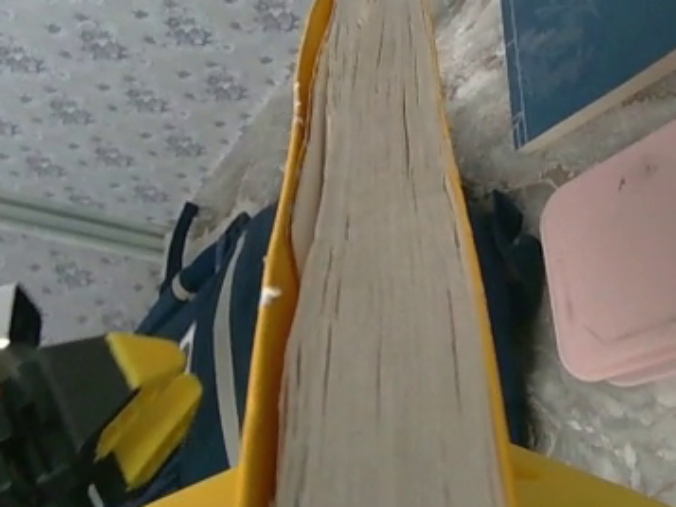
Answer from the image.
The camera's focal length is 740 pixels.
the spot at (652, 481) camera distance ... 11.5 in
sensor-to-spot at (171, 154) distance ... 34.5 in
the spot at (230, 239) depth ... 23.7 in
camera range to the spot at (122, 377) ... 13.7 in
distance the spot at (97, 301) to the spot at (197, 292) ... 14.8 in
